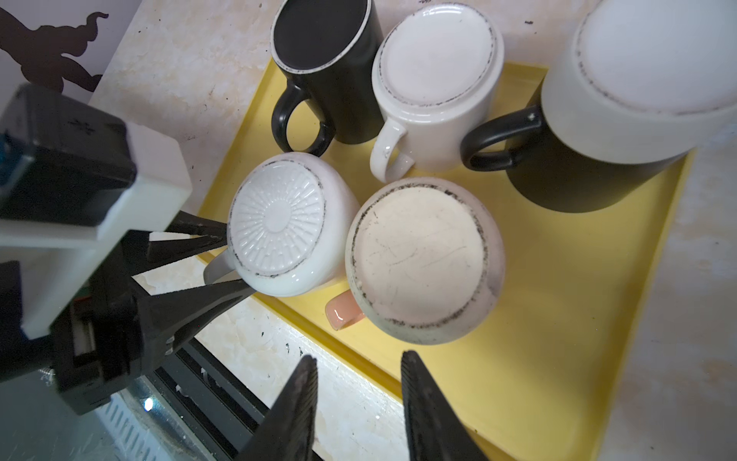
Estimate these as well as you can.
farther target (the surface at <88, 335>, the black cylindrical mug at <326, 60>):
black cylindrical mug at <326, 60>
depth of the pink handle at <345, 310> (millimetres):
173
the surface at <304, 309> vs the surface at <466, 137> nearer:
surface at <466, 137>
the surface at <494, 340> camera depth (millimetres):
188
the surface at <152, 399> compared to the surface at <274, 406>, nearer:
surface at <274, 406>
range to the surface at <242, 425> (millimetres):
240
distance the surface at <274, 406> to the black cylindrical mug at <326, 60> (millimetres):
177
